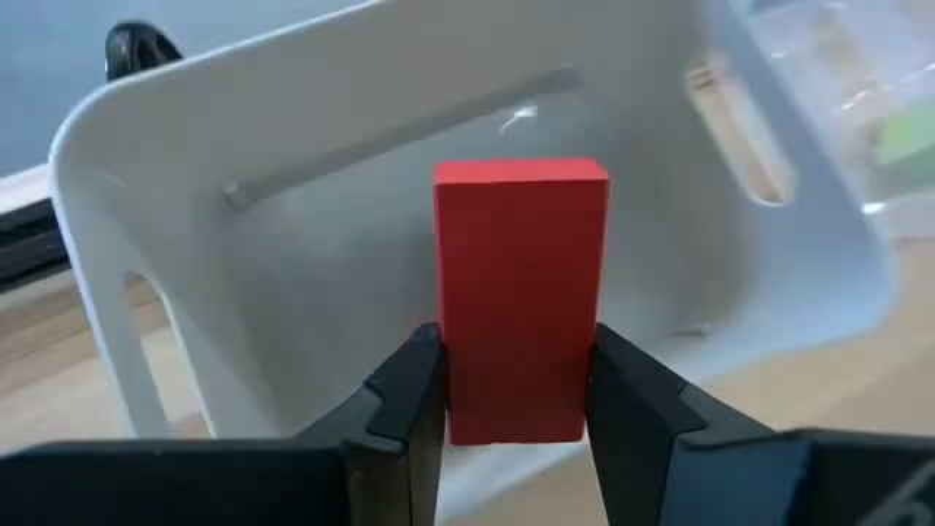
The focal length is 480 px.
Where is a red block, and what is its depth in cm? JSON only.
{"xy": [520, 209], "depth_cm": 8.3}
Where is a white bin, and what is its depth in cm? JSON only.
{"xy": [244, 159], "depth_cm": 16.2}
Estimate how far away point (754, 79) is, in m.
0.144
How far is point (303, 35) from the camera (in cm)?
12.5
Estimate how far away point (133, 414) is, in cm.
10.3
